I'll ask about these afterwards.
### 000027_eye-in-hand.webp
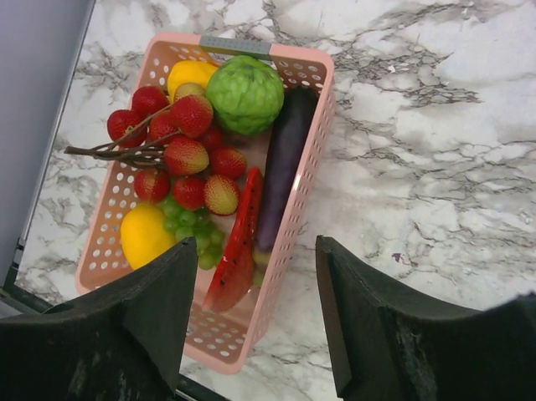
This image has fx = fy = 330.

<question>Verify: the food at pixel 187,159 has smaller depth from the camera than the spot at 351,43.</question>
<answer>Yep.</answer>
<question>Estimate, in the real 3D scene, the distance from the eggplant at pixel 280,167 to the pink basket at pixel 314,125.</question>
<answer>6.0 cm.</answer>
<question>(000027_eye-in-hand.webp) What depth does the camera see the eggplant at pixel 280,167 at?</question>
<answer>32.2 cm.</answer>
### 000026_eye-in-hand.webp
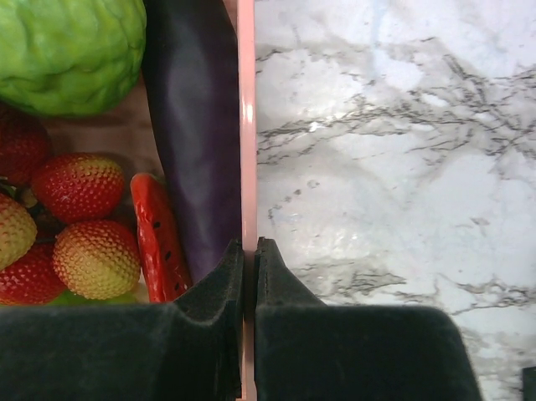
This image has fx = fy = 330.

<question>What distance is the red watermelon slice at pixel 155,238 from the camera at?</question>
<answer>15.6 cm.</answer>
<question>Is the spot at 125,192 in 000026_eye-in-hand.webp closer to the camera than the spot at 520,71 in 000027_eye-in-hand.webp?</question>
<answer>Yep.</answer>
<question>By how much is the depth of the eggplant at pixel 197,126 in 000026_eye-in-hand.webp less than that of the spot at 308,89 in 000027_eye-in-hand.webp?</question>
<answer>17.9 cm.</answer>
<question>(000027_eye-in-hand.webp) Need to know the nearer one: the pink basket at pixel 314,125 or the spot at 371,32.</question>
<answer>The pink basket at pixel 314,125.</answer>
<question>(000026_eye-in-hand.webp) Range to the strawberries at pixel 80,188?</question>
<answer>15.8 cm.</answer>
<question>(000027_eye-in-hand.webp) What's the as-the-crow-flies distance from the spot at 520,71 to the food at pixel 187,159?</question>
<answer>32.0 cm.</answer>
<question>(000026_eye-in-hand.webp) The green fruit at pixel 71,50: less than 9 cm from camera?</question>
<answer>Nope.</answer>
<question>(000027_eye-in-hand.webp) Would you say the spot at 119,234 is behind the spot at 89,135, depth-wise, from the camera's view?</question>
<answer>Nope.</answer>
